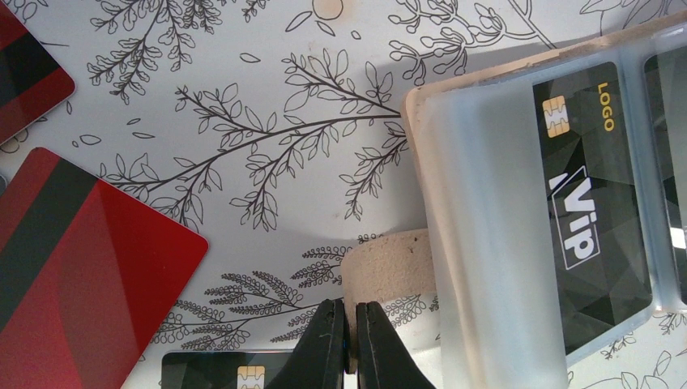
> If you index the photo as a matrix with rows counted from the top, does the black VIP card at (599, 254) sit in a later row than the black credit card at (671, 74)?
Yes.
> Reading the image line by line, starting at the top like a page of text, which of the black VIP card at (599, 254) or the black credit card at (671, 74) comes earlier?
The black credit card.
